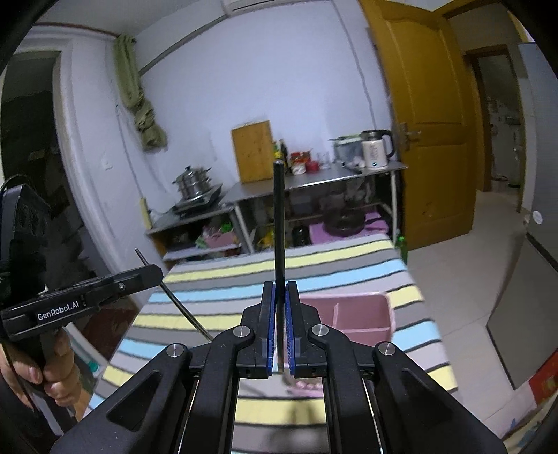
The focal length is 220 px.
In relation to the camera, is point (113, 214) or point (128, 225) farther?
point (128, 225)

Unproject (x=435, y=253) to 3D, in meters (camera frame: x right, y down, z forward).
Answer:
(1.269, 0.151, 1.378)

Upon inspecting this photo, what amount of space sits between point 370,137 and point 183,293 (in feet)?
4.021

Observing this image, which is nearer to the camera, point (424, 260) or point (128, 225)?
point (128, 225)

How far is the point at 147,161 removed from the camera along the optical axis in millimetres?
1478

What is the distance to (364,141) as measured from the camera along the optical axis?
1.111 metres

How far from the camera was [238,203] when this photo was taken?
4.362 feet

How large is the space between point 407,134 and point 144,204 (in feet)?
6.174

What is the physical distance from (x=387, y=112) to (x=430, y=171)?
1.912 ft

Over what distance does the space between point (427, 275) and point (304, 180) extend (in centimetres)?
109.0

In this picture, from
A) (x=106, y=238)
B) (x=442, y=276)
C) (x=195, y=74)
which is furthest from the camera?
(x=195, y=74)

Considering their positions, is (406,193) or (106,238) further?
(406,193)

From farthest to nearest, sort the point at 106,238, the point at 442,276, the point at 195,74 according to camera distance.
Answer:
1. the point at 195,74
2. the point at 442,276
3. the point at 106,238

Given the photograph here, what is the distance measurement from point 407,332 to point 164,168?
6.513 ft

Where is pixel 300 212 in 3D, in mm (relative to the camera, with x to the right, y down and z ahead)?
(178, -163, 1638)

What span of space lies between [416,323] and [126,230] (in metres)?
1.586

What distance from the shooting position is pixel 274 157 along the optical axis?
1524 millimetres

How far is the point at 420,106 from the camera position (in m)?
0.993

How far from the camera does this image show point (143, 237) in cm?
136.5

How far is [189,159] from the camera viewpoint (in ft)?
5.329

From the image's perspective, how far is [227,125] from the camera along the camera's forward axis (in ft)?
4.917

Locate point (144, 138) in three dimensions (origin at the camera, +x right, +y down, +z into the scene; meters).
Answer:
(-1.108, -0.796, 1.408)

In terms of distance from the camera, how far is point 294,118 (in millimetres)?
1447
